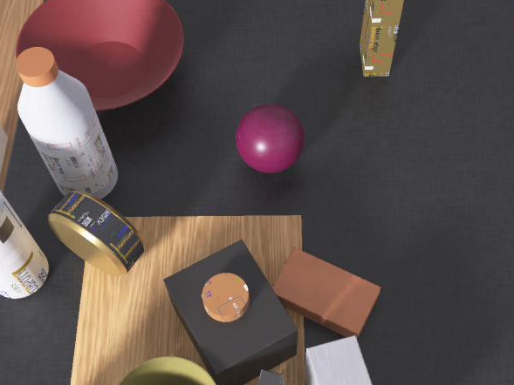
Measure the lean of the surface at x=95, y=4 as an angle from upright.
46 deg

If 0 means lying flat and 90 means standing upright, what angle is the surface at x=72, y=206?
20 deg

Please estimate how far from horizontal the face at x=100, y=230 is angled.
27 deg

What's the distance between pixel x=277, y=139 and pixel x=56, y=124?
198 mm

